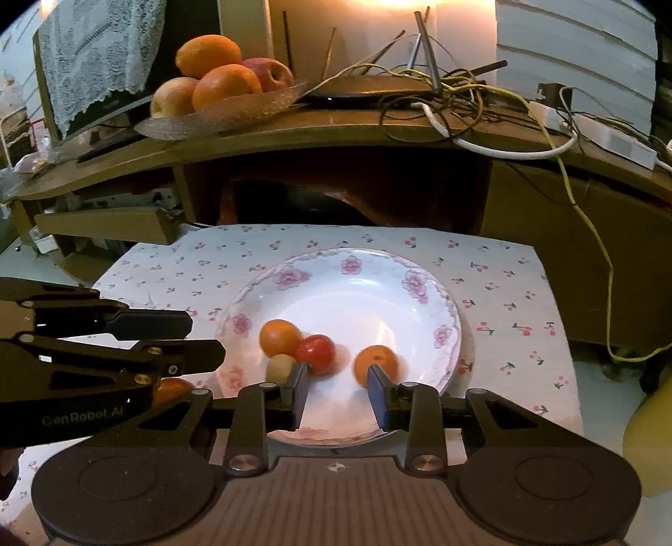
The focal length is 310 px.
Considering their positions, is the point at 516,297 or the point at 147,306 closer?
the point at 516,297

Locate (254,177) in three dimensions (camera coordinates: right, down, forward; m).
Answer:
(-0.125, -0.176, 0.429)

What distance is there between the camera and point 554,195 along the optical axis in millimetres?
268

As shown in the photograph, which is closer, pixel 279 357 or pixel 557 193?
pixel 279 357

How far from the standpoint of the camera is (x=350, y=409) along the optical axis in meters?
0.20

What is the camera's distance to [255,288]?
26.9cm

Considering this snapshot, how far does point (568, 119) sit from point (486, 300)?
0.30 meters

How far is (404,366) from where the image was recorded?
220 millimetres

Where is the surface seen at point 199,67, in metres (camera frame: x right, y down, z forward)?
(-0.185, -0.303, 0.301)

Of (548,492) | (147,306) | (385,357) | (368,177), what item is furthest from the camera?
(368,177)

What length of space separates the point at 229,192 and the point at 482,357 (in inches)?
15.86

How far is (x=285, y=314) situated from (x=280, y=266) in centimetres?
4.4

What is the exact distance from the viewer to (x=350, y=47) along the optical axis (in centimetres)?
52.4

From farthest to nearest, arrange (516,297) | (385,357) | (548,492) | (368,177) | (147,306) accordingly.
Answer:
(368,177)
(147,306)
(516,297)
(385,357)
(548,492)

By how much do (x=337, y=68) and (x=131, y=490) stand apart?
29.88 inches

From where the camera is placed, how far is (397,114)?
31.6cm

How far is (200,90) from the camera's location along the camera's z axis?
0.28m

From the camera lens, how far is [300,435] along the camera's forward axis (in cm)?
17.1

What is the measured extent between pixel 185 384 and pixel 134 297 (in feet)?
0.65

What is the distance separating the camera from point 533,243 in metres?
0.32

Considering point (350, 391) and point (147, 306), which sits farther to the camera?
point (147, 306)

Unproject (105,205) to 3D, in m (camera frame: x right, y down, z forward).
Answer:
(-0.463, -0.178, 0.472)

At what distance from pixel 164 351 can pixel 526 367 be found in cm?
24.7
